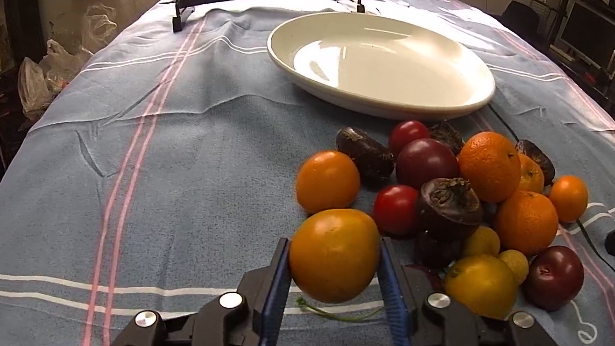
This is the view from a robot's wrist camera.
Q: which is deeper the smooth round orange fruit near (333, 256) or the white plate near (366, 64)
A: white plate
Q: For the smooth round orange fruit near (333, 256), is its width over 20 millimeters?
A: yes
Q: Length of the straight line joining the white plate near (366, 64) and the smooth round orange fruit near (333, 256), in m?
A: 0.271
